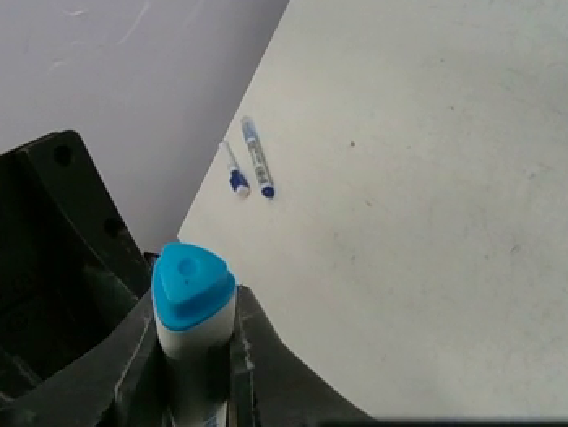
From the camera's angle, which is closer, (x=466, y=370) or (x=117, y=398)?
(x=117, y=398)

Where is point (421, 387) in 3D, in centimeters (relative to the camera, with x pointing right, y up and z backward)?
(8.6, -11.0, -40.6)

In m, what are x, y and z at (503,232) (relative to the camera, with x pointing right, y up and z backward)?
(0.131, -0.012, -0.394)

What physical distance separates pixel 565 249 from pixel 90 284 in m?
0.262

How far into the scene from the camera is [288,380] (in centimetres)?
9.1

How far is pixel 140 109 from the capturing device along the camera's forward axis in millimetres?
765

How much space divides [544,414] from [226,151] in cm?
49.0

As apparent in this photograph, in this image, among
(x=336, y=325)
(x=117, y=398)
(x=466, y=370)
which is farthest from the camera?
(x=336, y=325)

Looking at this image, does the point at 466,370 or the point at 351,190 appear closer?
the point at 466,370

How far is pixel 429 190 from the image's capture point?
0.457 meters

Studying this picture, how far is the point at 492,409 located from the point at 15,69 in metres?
0.594

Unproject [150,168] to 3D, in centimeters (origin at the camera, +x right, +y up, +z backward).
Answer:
(-17.1, 5.7, -79.9)

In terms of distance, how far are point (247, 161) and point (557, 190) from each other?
1.261 feet

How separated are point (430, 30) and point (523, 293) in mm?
239

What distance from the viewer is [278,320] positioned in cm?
55.9

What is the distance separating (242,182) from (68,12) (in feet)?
0.888

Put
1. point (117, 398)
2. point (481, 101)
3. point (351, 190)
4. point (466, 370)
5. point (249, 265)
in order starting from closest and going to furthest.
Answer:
point (117, 398) < point (466, 370) < point (481, 101) < point (351, 190) < point (249, 265)

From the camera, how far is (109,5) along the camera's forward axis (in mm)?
706

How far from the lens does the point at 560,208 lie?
36.8cm

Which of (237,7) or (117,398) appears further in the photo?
(237,7)

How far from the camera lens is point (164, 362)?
0.113 meters

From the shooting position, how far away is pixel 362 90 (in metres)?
0.564

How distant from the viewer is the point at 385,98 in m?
0.534
